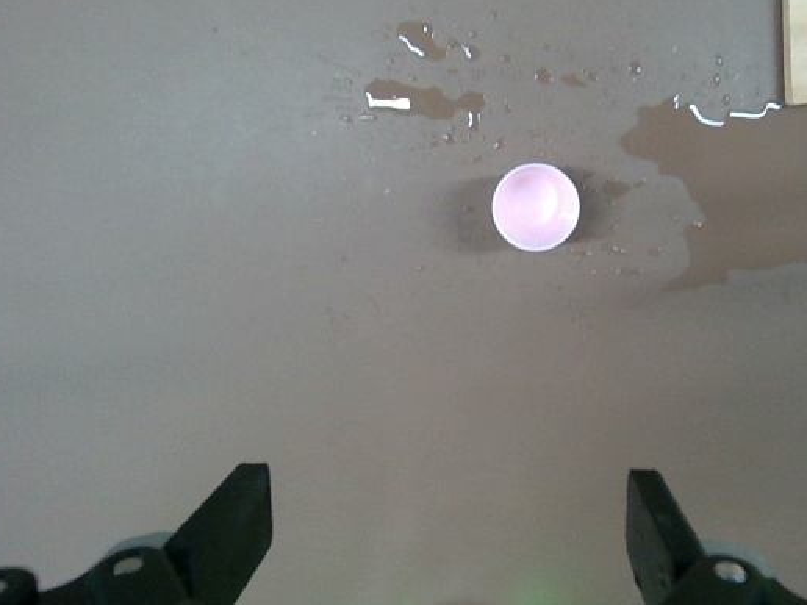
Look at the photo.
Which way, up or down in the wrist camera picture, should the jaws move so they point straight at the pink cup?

up

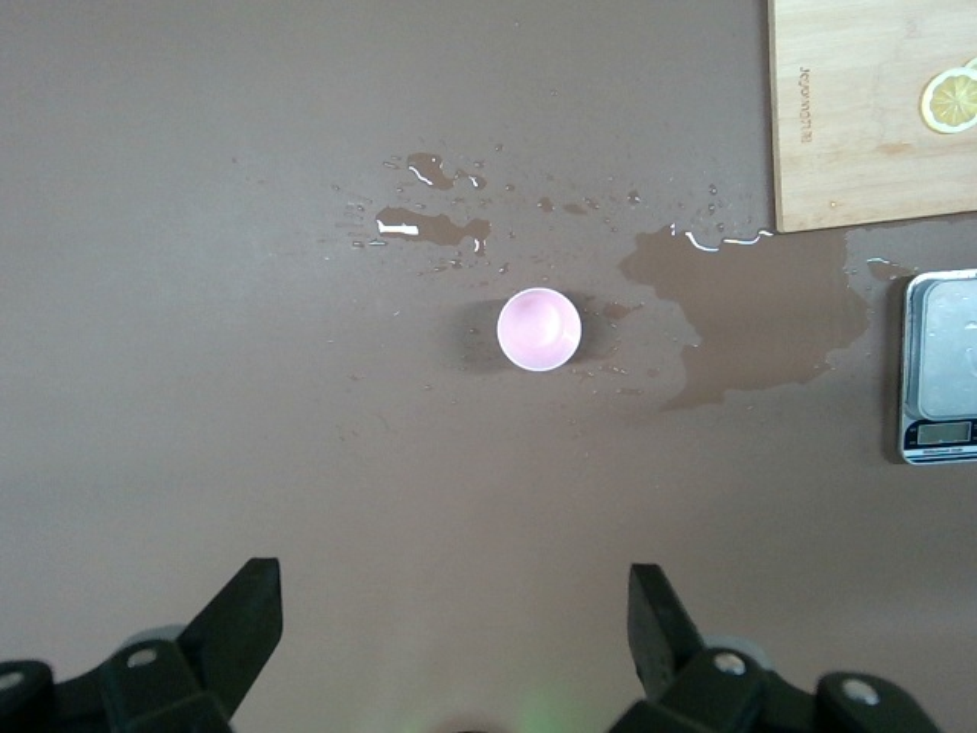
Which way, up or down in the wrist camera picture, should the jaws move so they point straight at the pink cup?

up

